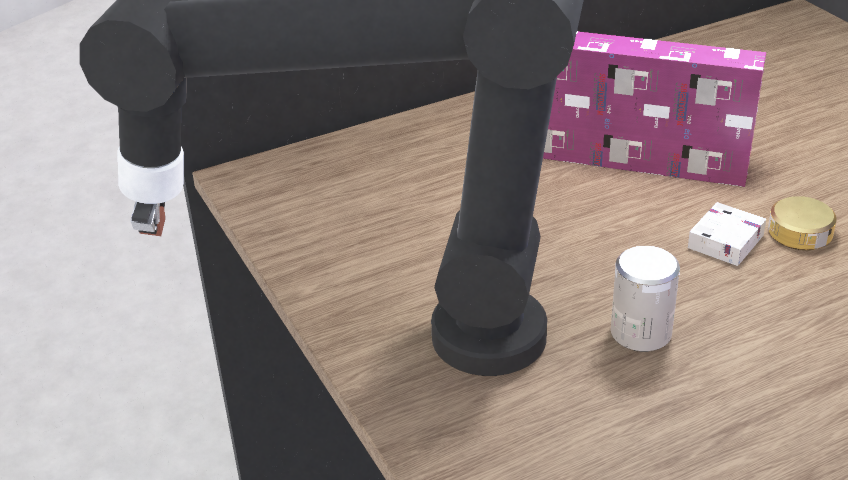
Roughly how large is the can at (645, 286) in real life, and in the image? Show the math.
Real size ≈ 12.7 cm
Edge pixels: (641, 351), (649, 246)
Size in the image = √((649 − 641)² + (351 − 246)²) = 105 px
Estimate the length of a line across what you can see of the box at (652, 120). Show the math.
Real size ≈ 19.5 cm
Edge pixels: (645, 172), (663, 41)
Size in the image = √((663 − 645)² + (172 − 41)²) = 132 px
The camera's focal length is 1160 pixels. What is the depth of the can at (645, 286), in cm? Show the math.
Depth = focal length × real size / size in the image = 1160 × 12.7 / 105 = 140.3 cm
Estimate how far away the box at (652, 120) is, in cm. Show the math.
Depth = focal length × real size / size in the image = 1160 × 19.5 / 132 = 171.4 cm
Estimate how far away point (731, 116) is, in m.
1.609
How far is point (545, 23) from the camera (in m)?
1.095
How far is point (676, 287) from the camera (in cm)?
135.2
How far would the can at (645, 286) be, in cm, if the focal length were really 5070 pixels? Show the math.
Depth = focal length × real size / size in the image = 5070 × 12.7 / 105 = 613.2 cm
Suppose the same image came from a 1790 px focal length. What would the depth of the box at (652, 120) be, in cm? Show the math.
Depth = focal length × real size / size in the image = 1790 × 19.5 / 132 = 264.4 cm
